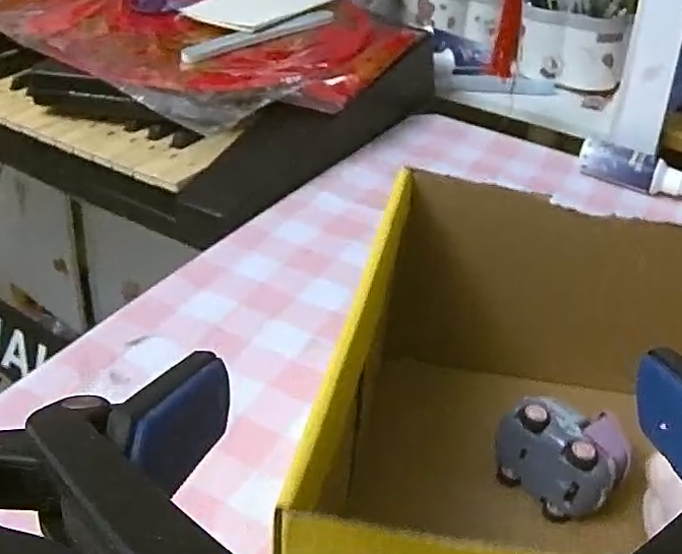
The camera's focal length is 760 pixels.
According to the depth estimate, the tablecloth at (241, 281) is 19.0 in from the camera.
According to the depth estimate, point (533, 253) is 14.7 in from the camera.
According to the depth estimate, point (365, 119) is 25.9 in from the camera.
